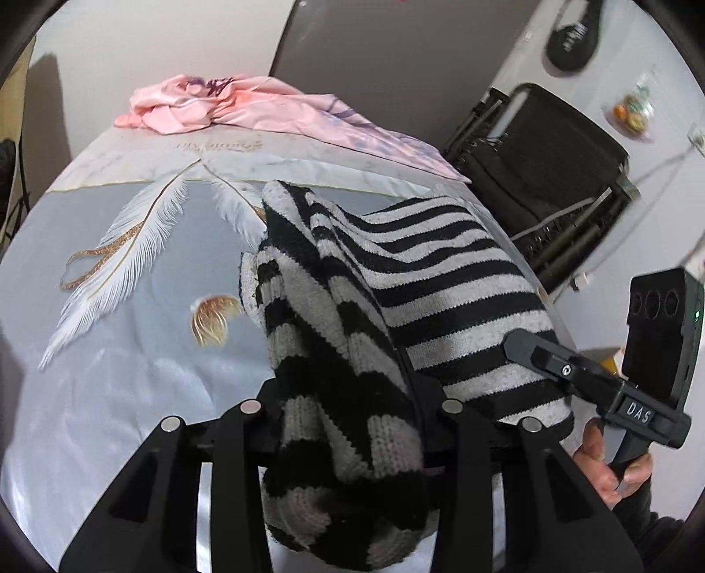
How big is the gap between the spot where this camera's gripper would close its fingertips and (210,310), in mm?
167

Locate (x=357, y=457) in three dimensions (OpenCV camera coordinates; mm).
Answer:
(2, 44, 61)

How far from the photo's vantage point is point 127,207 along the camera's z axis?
10.50 inches

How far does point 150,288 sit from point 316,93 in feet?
2.705

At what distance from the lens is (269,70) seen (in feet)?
1.963

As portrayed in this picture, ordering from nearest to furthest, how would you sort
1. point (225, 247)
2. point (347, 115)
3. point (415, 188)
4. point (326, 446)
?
point (326, 446), point (225, 247), point (415, 188), point (347, 115)

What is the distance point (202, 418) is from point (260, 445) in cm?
14.7

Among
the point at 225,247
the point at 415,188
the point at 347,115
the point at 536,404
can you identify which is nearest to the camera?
the point at 536,404

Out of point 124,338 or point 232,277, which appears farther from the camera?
point 232,277

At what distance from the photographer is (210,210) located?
315 millimetres

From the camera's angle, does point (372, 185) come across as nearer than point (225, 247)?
No

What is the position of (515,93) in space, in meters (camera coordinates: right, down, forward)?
(0.608, -0.724, 0.664)

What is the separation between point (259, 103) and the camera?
0.506 m

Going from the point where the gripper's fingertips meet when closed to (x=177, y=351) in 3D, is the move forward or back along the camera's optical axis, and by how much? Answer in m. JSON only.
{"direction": "forward", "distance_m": 0.063}

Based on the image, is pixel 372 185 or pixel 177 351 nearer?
pixel 177 351

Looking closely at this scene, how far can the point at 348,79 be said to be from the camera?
70.1cm

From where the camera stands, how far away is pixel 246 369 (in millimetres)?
209

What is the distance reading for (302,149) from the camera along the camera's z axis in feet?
1.685

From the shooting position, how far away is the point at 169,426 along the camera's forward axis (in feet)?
0.206

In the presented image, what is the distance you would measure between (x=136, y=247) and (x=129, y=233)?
3.2 cm

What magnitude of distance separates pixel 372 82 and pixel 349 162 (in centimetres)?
47.7

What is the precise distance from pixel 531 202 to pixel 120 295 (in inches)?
36.28

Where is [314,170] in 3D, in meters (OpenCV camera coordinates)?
(-0.066, -0.219, 0.463)

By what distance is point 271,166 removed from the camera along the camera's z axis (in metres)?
0.431

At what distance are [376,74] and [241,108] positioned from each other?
499 millimetres

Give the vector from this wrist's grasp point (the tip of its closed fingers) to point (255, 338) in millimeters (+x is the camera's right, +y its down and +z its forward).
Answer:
(-85, 9, 100)

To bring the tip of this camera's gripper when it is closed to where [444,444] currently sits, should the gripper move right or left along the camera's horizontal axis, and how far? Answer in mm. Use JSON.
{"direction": "right", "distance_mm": 26}
